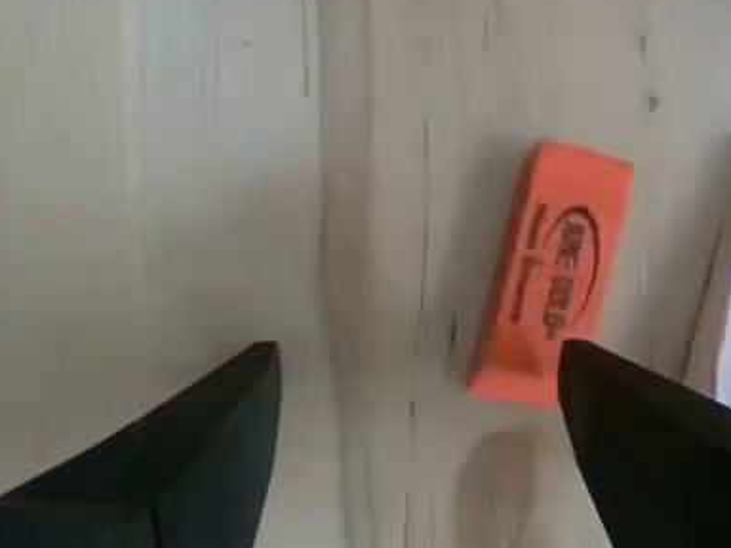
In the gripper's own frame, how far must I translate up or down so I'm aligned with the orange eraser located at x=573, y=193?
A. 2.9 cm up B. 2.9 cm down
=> A
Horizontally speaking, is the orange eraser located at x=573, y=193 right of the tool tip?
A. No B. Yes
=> B
